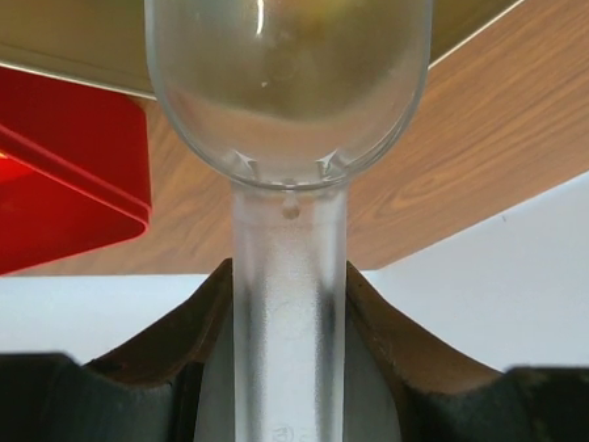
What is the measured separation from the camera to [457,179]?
1.396ft

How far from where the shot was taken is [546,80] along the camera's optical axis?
0.978ft

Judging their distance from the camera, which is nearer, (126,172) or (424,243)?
(126,172)

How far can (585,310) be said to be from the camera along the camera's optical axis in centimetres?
46.5

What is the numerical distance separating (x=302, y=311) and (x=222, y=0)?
0.063m

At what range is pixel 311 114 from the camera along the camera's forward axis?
0.100m

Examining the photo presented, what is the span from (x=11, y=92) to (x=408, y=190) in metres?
0.323

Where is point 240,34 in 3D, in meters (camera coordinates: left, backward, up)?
(0.010, -0.096, 0.035)

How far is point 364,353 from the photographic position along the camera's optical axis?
8.2cm

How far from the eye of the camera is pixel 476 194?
471mm

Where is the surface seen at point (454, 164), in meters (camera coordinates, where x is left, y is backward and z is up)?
(-0.122, -0.393, 0.043)

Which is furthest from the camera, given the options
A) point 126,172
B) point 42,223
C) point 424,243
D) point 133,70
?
point 424,243

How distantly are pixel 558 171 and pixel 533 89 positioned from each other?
0.169m

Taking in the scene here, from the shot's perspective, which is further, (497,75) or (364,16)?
(497,75)

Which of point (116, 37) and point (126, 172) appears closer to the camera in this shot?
point (116, 37)

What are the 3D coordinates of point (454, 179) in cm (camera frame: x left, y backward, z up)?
(-13.2, -42.4, 3.5)

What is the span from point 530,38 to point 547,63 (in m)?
0.033

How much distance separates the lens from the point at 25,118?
0.173 m

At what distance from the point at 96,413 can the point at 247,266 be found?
76 mm

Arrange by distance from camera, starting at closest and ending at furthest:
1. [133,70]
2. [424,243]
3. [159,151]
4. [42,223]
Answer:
[133,70] < [42,223] < [159,151] < [424,243]

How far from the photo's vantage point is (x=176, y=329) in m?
0.091

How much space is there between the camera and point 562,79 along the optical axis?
299 mm

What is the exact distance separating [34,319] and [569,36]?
52.0 centimetres
